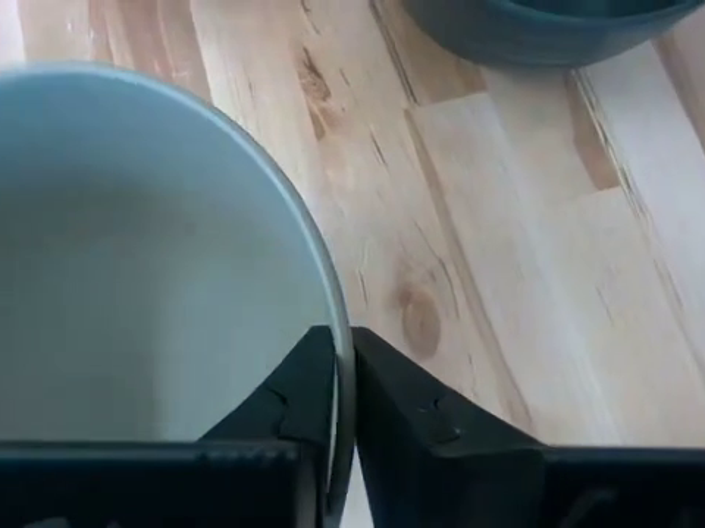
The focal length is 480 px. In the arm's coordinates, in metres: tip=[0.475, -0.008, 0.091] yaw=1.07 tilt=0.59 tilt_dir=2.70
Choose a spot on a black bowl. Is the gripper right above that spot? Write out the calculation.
Black bowl: pixel (498, 31)
Spot straight below the gripper: (338, 367)
Gap right in the picture ≈ 0.060 m
Gap up in the picture ≈ 0.119 m
Picture right, in the arm's axes = (cos(yaw), sin(yaw)) = (cos(1.07), sin(1.07)) = (0.480, 0.877)
Picture up, in the arm's axes = (-sin(yaw), cos(yaw)) = (-0.877, 0.480)
Move = gap right × picture right + gap up × picture up = 0.060 × (0.480, 0.877) + 0.119 × (-0.877, 0.480) = (-0.076, 0.110) m
Target = tip + move = (0.475, -0.008) + (-0.076, 0.110) = (0.399, 0.102) m
Length of the move = √((-0.076)² + 0.110²) = 0.134 m
Lined up (within 0.02 m)? 0.134 ≥ 0.02, so no
